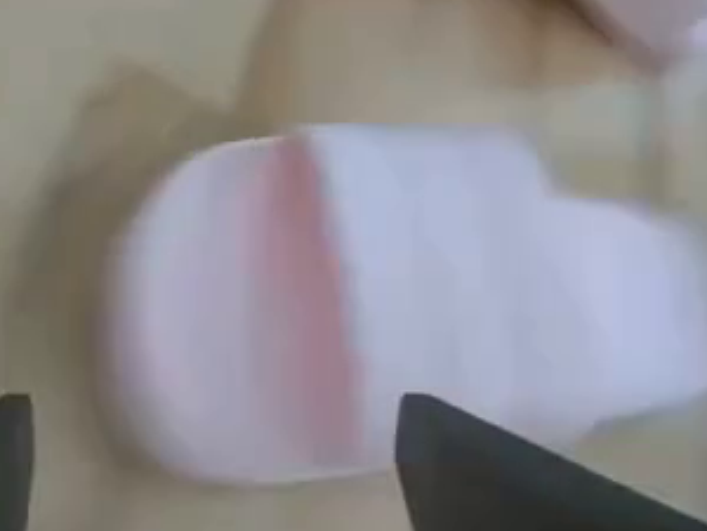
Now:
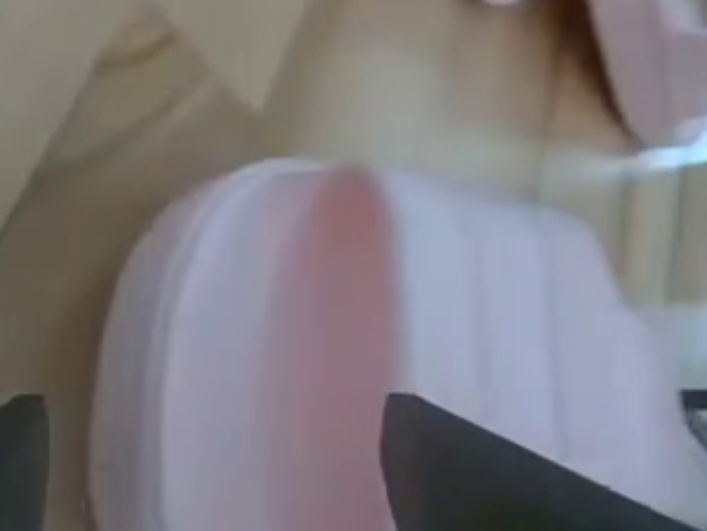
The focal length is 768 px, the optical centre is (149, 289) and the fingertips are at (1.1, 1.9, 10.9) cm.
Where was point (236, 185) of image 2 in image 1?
[191, 167]
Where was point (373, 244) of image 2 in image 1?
[309, 193]
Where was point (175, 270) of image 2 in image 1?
[144, 238]
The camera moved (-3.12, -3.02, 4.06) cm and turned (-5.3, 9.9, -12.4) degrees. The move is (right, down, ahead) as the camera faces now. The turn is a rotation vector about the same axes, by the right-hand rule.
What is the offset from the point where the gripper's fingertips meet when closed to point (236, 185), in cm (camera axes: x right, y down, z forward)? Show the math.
Same point in image 1: (191, 167)
Lens distortion: small
Without the rotation = (191, 167) rotated by (5.3, -9.9, 12.4) degrees = (92, 91)
Disparity in x = 92 - 236 = -144 px
Pixels from centre = 92 - 149 = -57 px
Depth = (focal length * move right - pixels from centre * move ahead) / disparity = (768 * (-3.12) - (-57) * 4.06) / (-144) = (-2396.16 - (-231.42)) / (-144) = -2164.74 / (-144) = 15.0 cm
Right of the camera = (x - centre x) * depth / focal length = (236 - 149) * 15.0 / 768 = 1.7 cm
Down from the camera = (y - centre y) * depth / focal length = (185 - 289) * 15.0 / 768 = -2.0 cm
From the fingertips = (right, down, depth) - fingertips = (1.7, -2.0, 15.0) - (1.1, 1.9, 10.9) = (0.6, -3.9, 4.1) cm
Would the fingertips close on that exact spot? no
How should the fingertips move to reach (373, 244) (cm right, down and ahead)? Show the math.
Same point in image 1: (309, 193)
Lens distortion: small
Without the rotation = (309, 193) rotated by (5.3, -9.9, 12.4) degrees = (200, 146)
Disparity in x = 200 - 373 = -173 px
Pixels from centre = 200 - 149 = 51 px
Depth = (focal length * move right - pixels from centre * move ahead) / disparity = (768 * (-3.12) - 51 * 4.06) / (-173) = (-2396.16 - 207.06) / (-173) = -2603.22 / (-173) = 15.0 cm
Right of the camera = (x - centre x) * depth / focal length = (373 - 149) * 15.0 / 768 = 4.4 cm
Down from the camera = (y - centre y) * depth / focal length = (244 - 289) * 15.0 / 768 = -0.9 cm
From the fingertips = (right, down, depth) - fingertips = (4.4, -0.9, 15.0) - (1.1, 1.9, 10.9) = (3.3, -2.8, 4.1) cm
Would the fingertips close on that exact spot? no
